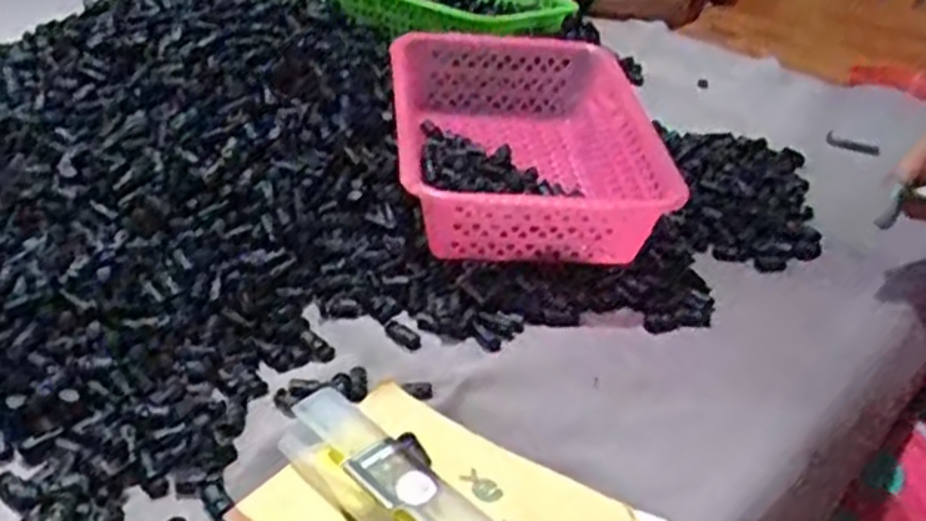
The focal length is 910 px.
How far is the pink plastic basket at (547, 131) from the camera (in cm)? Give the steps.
Edge pixels: (399, 178), (683, 178)
Actual span ≈ 24.3 cm
Apparent span = 683 - 399 = 284 px
Depth = focal length · actual span / apparent span = 910 · 24.3 / 284 = 77.9 cm
